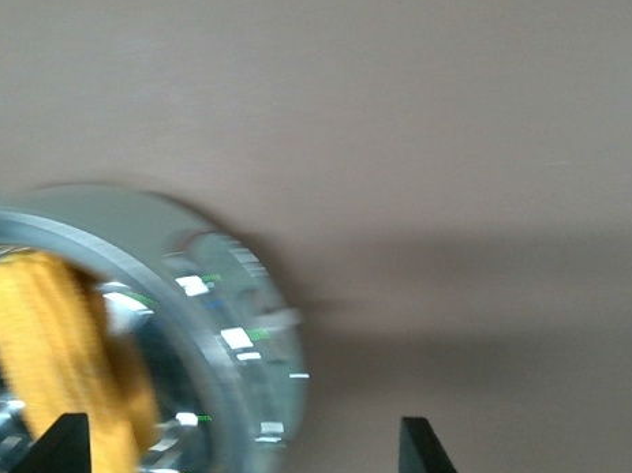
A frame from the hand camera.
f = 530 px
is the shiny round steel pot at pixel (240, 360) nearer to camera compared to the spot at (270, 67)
yes
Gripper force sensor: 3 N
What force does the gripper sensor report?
3 N
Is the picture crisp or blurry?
Blurry
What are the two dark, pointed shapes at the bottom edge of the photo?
The gripper's fingers
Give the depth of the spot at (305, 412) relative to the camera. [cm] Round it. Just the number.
36
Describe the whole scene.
A shiny, round, rimmed container with something yellow inside it sits at the left, partly out of frame. It is on a plain greyish-beige surface with soft shadows to its right. Two dark gripper fingertips poke in from the bottom edge.
